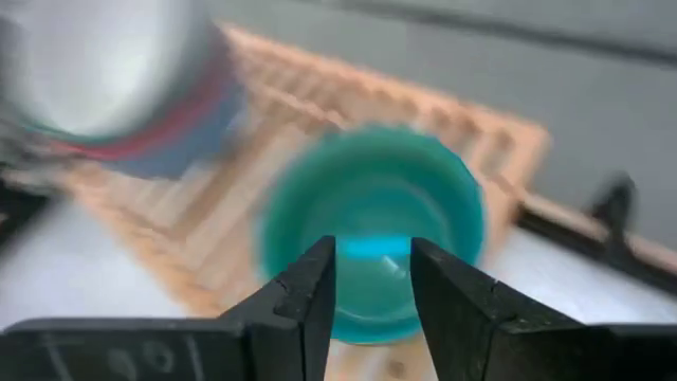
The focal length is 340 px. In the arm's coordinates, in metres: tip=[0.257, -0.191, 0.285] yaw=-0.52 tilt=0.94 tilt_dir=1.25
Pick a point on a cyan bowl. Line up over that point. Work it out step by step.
Cyan bowl: pixel (369, 212)
Where the gripper would land: (403, 308)
Gap right in the picture ≈ -0.016 m
Gap up in the picture ≈ 0.059 m
Picture right, in the arm's axes = (cos(yaw), sin(yaw)) = (cos(-0.52), sin(-0.52)) = (0.868, -0.497)
Picture up, in the arm's axes = (-sin(yaw), cos(yaw)) = (0.497, 0.868)
Move = gap right × picture right + gap up × picture up = -0.016 × (0.868, -0.497) + 0.059 × (0.497, 0.868) = (0.015, 0.059) m
Target = tip + move = (0.257, -0.191) + (0.015, 0.059) = (0.272, -0.132) m
Length of the move = √(0.015² + 0.059²) = 0.061 m
Lined up before the move (within 0.02 m)? 0.061 ≥ 0.02, so no
